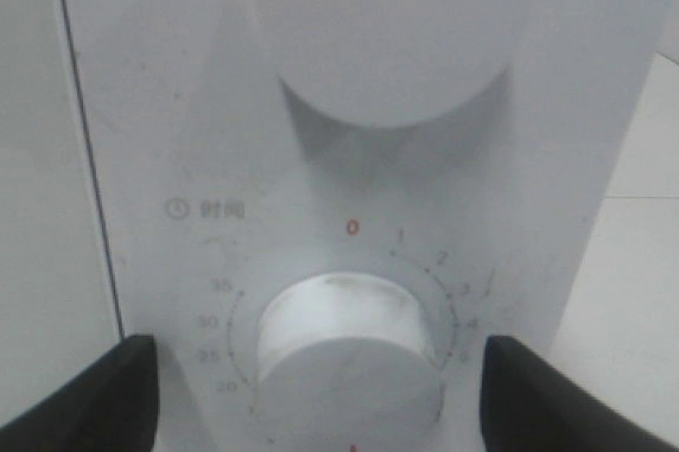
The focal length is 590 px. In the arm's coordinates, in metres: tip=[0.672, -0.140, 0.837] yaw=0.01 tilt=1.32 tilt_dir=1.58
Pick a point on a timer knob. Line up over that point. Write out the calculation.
Timer knob: at (344, 341)
Where the gripper would land: (323, 375)
Gap right in the image ≈ 0.003 m
Gap up in the image ≈ -0.007 m (measured parallel to the ground, though from here the point appears above the landing spot)
Image right, in the arm's axes = (cos(yaw), sin(yaw)) = (cos(0.01), sin(0.01)) = (1.000, 0.010)
Image up, in the arm's axes = (-sin(yaw), cos(yaw)) = (-0.010, 1.000)
Move = gap right · image right + gap up · image up = 0.003 · (1.000, 0.010) + (-0.007) · (-0.010, 1.000) = (0.003, -0.007) m
New position = tip + move = (0.672, -0.140) + (0.003, -0.007) = (0.675, -0.147) m
Distance to move = √(0.003² + (-0.007)²) = 0.008 m
Lined up to begin with (within 0.02 m)? 0.008 < 0.02, so yes
